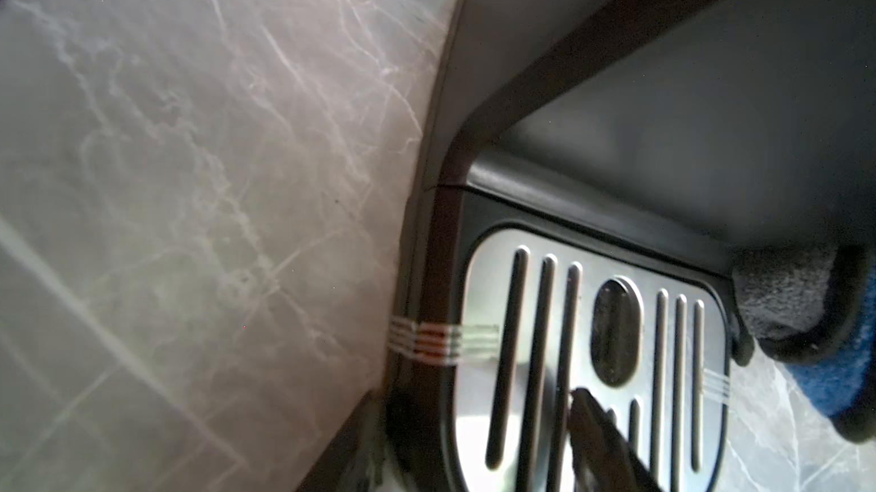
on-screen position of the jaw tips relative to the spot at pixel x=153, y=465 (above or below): above
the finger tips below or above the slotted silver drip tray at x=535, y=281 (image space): below
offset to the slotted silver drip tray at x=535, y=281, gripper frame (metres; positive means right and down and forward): (0.015, -0.020, 0.022)
